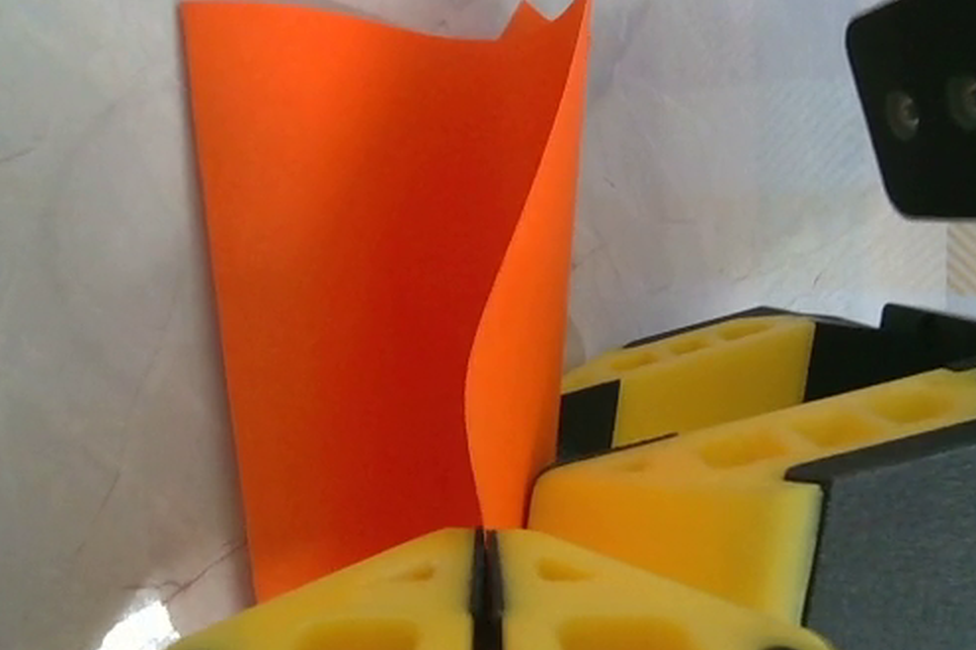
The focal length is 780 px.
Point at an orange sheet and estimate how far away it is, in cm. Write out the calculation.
Pixel: (388, 168)
Edges: (218, 300), (565, 283)
Size in the image = √((565 - 218)² + (300 - 283)²) = 347 px
True size ≈ 4.7 cm
Distance from the camera = focal length · true size / size in the image = 780 · 4.7 / 347 = 10.6 cm
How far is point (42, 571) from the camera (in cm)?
8.3
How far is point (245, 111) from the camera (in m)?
0.097
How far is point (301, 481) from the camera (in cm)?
10.3
